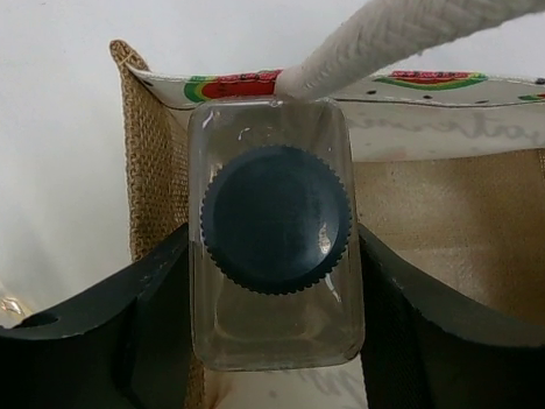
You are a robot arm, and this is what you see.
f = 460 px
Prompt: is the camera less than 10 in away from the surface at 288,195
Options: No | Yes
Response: Yes

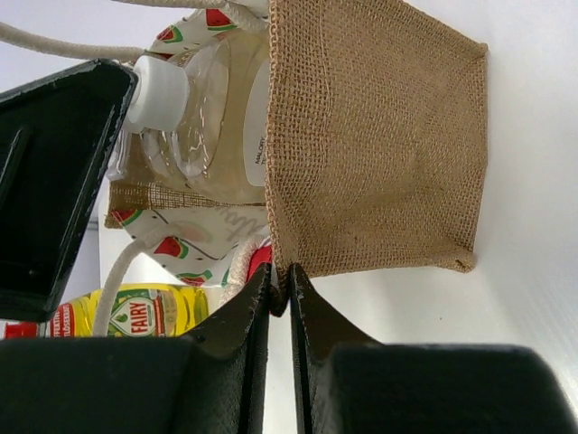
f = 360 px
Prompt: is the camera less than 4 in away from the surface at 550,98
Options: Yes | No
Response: No

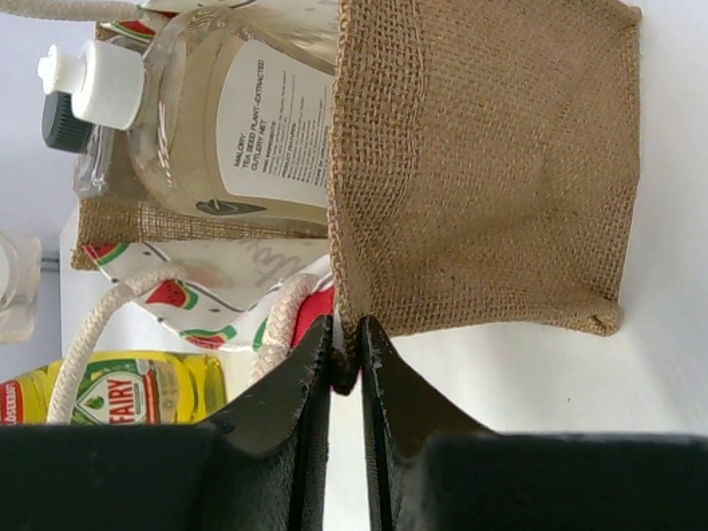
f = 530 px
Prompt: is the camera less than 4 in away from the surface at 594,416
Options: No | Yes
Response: No

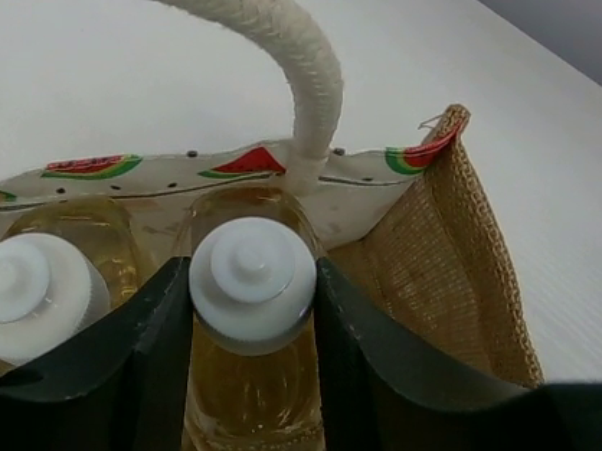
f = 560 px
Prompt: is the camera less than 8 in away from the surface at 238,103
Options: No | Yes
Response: No

